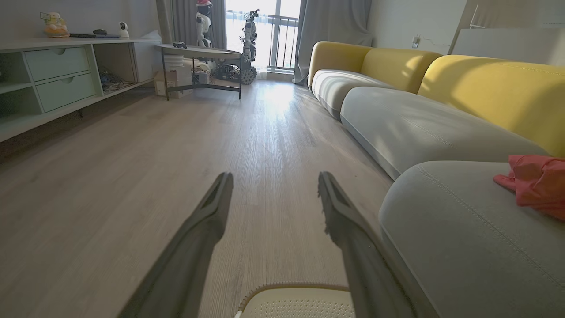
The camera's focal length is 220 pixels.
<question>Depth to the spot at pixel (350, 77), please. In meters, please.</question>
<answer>about 2.05 m</answer>
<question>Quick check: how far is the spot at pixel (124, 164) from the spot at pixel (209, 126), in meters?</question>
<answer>about 0.64 m</answer>
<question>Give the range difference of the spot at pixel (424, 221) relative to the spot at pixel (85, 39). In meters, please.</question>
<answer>about -0.78 m</answer>
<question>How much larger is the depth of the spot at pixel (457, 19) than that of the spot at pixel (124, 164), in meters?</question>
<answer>about 0.73 m</answer>
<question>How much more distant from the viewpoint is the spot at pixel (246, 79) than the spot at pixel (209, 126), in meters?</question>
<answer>about 1.64 m</answer>
